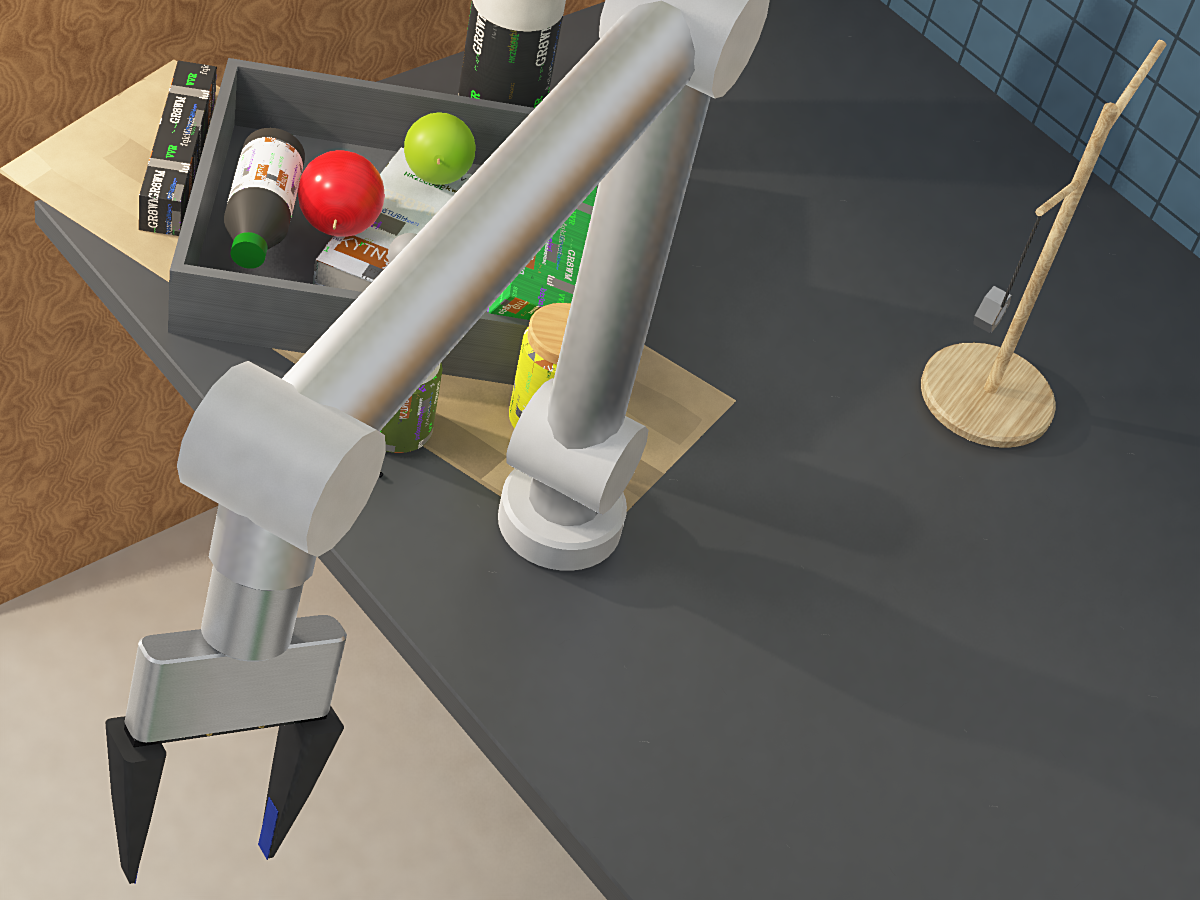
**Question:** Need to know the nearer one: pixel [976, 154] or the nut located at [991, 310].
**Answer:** nut located at [991, 310]

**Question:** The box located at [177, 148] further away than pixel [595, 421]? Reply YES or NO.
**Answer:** YES

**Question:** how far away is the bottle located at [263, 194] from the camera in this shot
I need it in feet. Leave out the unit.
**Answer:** 6.2

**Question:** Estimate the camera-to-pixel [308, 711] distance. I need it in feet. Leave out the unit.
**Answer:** 4.3

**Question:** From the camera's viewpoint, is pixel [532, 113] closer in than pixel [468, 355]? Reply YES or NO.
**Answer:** YES

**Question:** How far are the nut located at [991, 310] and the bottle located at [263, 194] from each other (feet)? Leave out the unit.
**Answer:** 2.1

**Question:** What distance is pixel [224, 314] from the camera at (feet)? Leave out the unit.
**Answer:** 6.1

